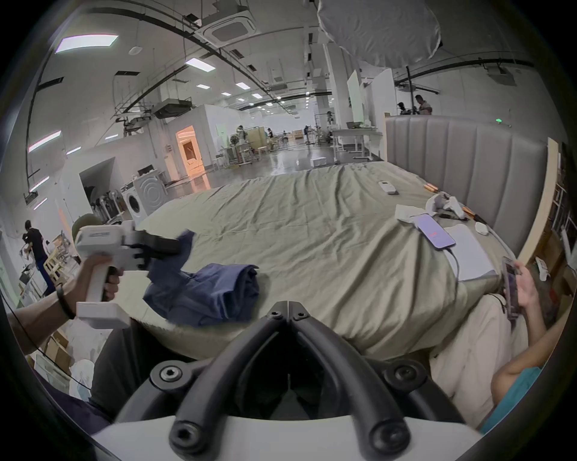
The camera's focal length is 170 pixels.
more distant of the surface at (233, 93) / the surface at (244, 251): the surface at (233, 93)
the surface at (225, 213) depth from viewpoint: 74.9 centimetres
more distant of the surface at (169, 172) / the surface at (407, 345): the surface at (169, 172)
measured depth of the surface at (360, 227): 47.6 centimetres
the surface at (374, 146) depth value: 326.4 centimetres
